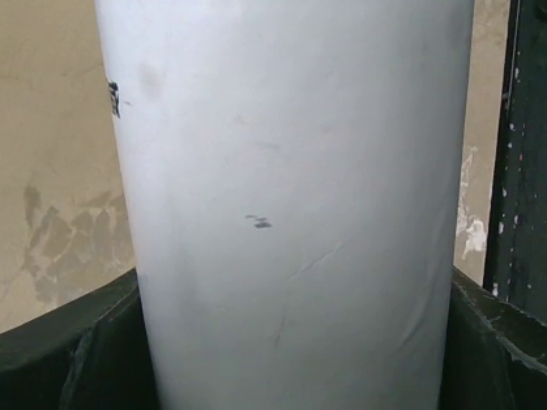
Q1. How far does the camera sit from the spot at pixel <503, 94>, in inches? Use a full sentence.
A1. Looking through the camera, the spot at pixel <503, 94> is about 13.3 in away.

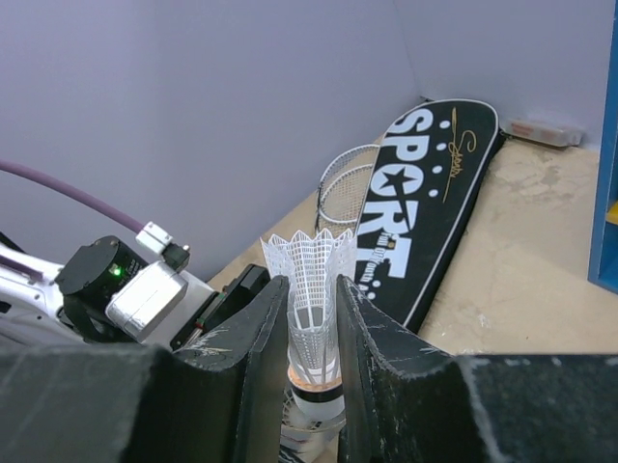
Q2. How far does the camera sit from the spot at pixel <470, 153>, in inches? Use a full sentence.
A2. Looking through the camera, the spot at pixel <470, 153> is about 28.0 in away.

